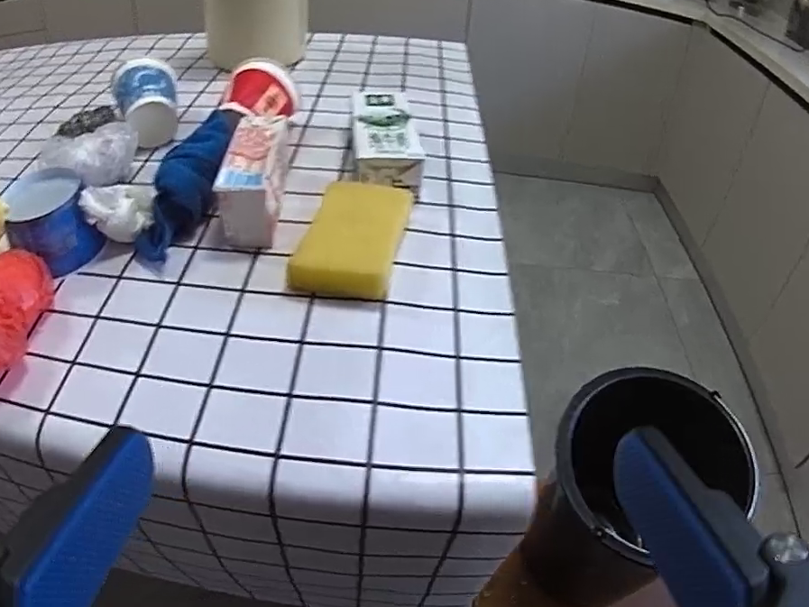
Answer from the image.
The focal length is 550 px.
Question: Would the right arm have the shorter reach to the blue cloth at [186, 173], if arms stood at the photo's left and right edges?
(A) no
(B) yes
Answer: (A) no

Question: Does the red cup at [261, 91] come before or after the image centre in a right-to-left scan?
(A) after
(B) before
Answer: (A) after

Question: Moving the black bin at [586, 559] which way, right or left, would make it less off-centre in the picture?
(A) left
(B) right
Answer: (A) left

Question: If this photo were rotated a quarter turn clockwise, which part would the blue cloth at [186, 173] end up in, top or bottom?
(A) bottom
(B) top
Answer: (B) top

